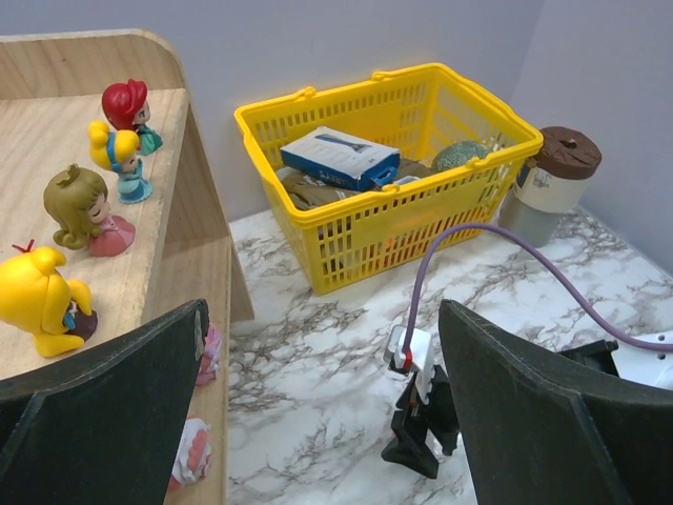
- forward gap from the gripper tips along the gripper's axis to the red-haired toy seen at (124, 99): 205 mm
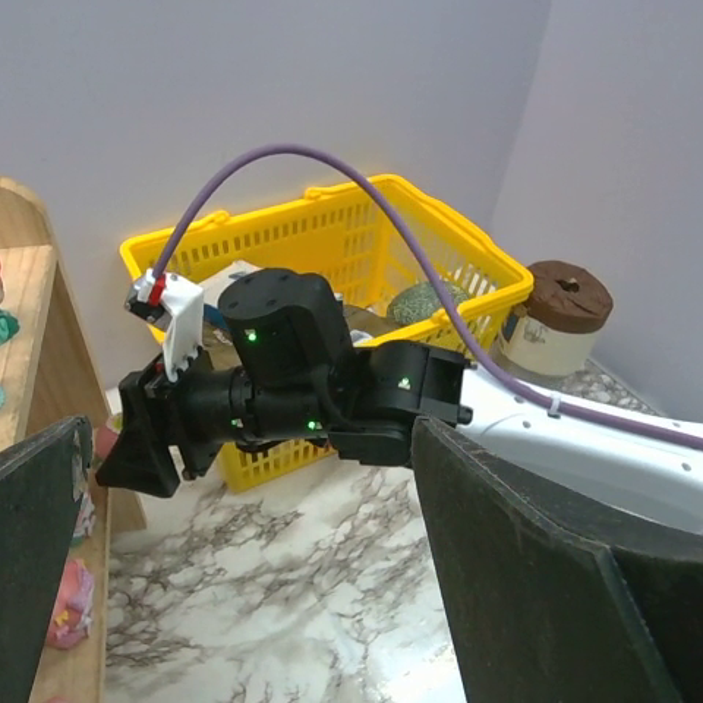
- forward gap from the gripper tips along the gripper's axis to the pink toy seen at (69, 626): 34 mm
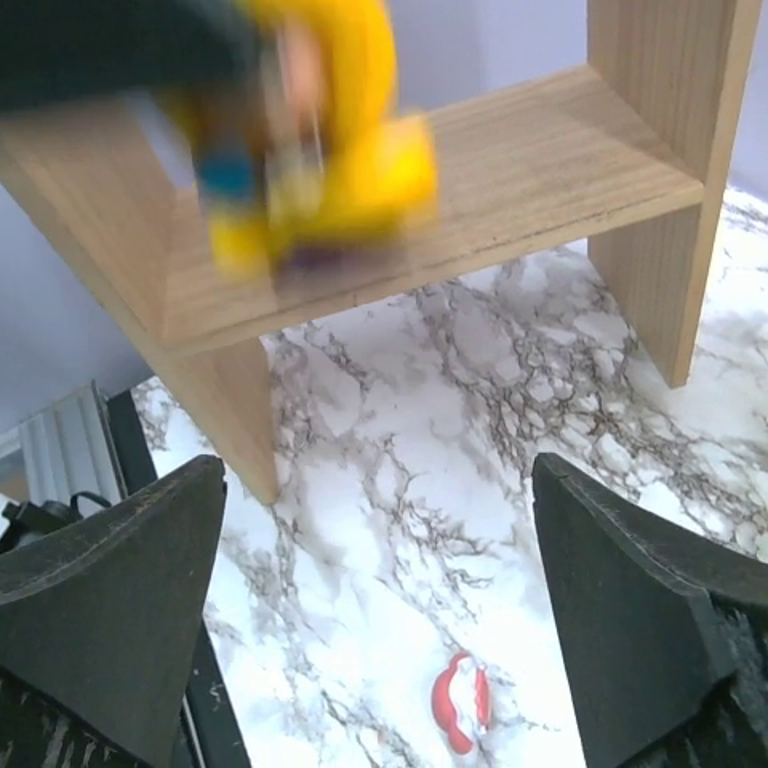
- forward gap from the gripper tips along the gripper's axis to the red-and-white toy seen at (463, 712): 13 mm
